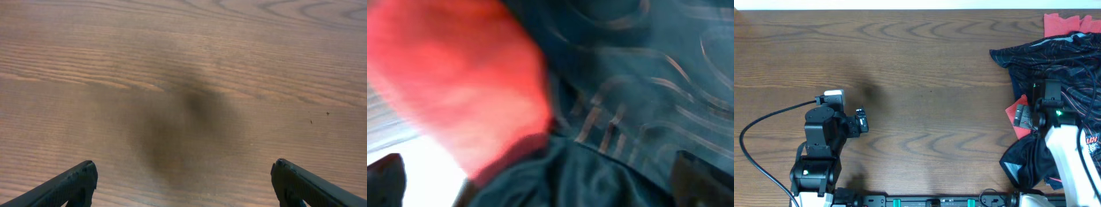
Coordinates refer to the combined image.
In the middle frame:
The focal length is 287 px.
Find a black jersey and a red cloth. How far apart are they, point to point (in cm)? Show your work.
Black jersey: at (680, 46), depth ≈ 19.7 cm
Red cloth: at (449, 81), depth ≈ 16.7 cm
Offset across the image ≈ 15.2 cm
Depth offset = 19.7 − 16.7 = 3.0 cm
Distance = √(offset across the image² + depth offset²) = √(15.2² + 3.0²) = 15.5 cm
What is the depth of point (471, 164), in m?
0.180
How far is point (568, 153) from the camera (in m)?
0.188
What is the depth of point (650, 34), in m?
0.192
